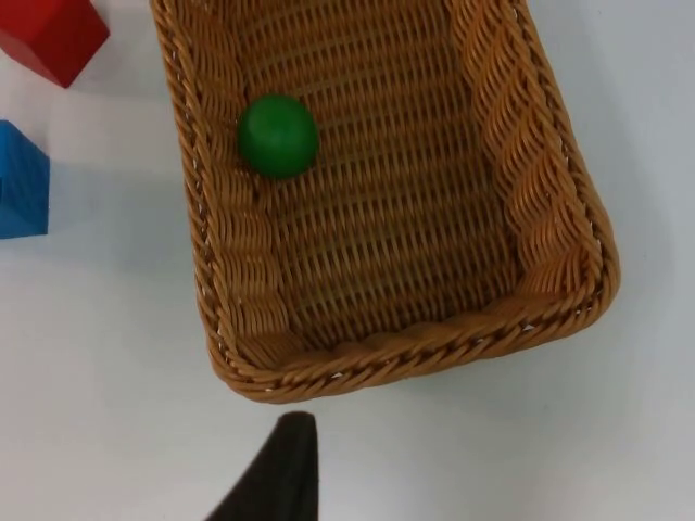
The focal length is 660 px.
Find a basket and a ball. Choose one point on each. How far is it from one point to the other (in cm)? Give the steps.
Basket: pixel (544, 194), depth ≈ 33.0 cm
Ball: pixel (278, 134), depth ≈ 34.4 cm
Difference in the image plane ≈ 13.8 cm
Depth difference = 34.4 - 33.0 = 1.4 cm
Straight-line distance = sqrt(difference in the image plane^2 + depth difference^2) = sqrt(13.8^2 + 1.4^2) = 13.9 cm
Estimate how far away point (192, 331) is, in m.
0.368
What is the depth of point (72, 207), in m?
0.392
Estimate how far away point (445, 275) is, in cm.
35.9
